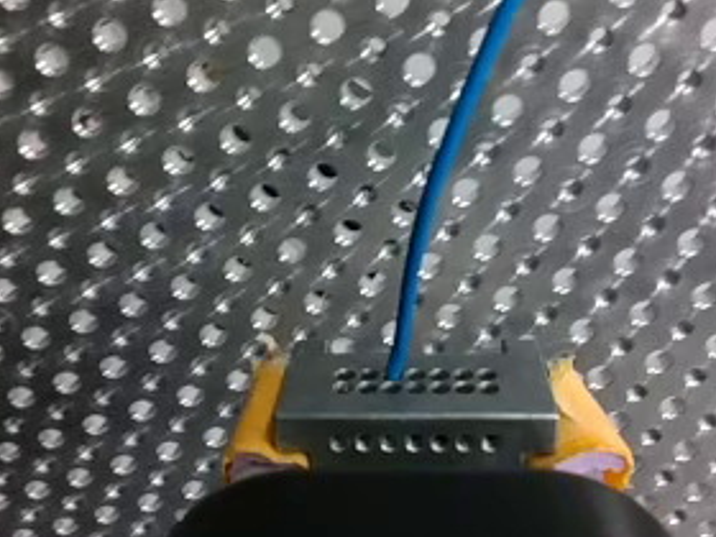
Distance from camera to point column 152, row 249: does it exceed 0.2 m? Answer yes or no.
yes

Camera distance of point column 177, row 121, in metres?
roughly 0.24 m

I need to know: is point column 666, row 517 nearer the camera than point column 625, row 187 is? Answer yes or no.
no

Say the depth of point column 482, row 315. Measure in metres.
roughly 0.26 m

